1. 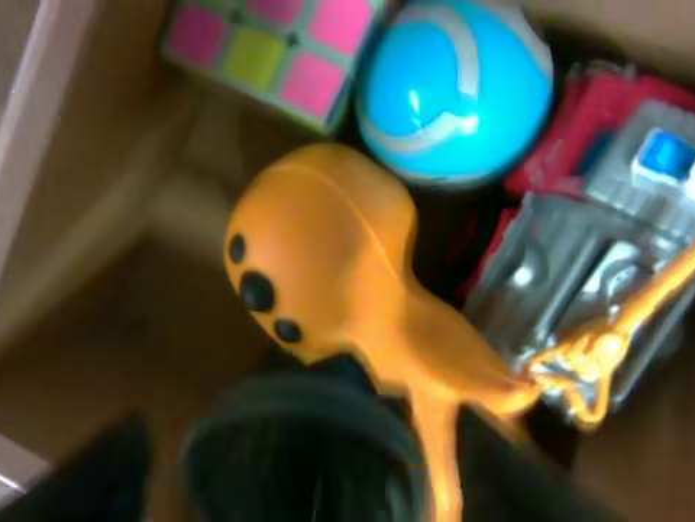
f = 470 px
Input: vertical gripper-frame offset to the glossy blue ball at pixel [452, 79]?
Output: 6.3 cm up
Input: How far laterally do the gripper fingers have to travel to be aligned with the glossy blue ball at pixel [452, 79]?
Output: 4.5 cm to the right
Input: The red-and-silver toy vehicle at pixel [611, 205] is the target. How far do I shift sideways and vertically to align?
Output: 8.2 cm to the right and 3.4 cm up
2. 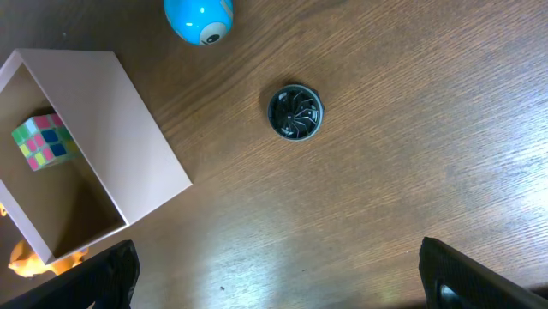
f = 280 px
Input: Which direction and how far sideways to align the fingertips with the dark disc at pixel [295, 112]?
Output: 2.1 cm to the right
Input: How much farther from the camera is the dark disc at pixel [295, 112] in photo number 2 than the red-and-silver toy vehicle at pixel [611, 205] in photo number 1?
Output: 13.6 cm
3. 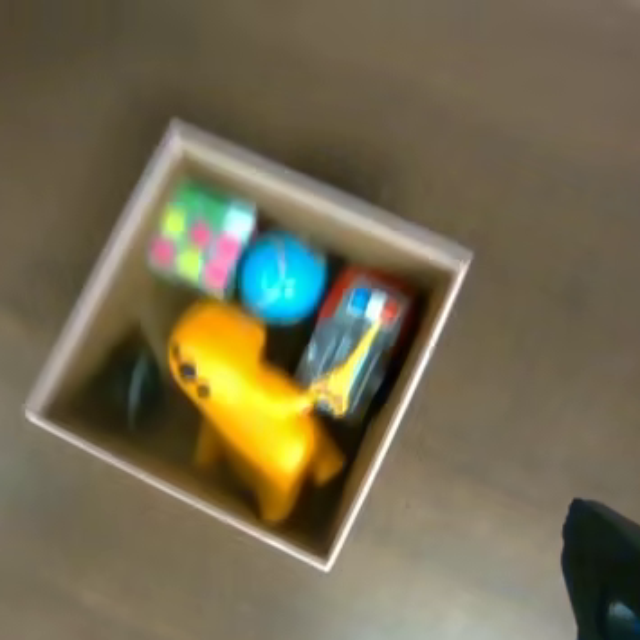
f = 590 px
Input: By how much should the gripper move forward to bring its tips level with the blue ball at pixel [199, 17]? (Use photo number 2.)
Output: approx. 18.4 cm
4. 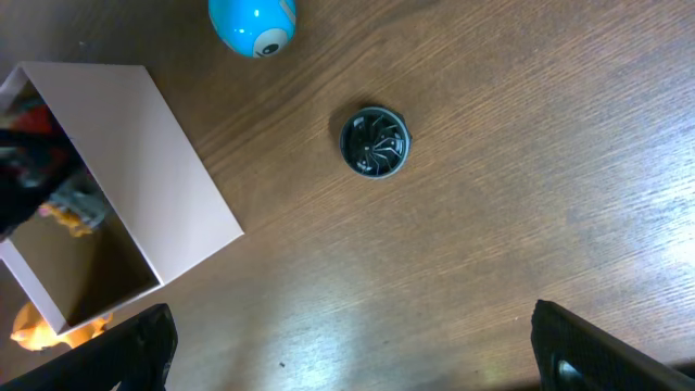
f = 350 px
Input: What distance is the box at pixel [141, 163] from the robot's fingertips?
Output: approx. 25.8 cm
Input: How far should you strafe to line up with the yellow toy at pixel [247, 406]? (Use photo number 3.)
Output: 0.3 cm to the left
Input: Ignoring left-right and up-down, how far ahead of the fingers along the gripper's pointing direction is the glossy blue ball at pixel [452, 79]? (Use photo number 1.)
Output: approx. 6.6 cm
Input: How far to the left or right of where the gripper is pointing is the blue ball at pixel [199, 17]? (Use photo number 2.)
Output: 6.2 cm to the left
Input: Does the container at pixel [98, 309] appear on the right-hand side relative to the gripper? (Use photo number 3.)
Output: no
